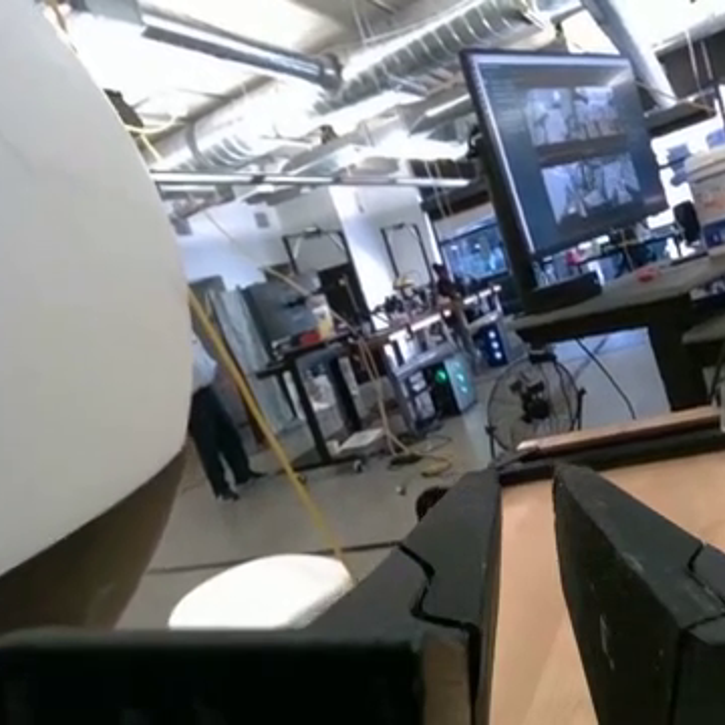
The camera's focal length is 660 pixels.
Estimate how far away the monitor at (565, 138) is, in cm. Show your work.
True size: about 39.3 cm
Edges: (543, 52), (591, 236)
Apparent size = sqrt((591 - 543)^2 + (236 - 52)^2) = 190 px
Distance = focal length * true size / apparent size = 660 * 39.3 / 190 = 136.5 cm
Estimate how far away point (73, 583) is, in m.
0.102
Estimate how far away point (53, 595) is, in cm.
9.8
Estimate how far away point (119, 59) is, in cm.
347.3
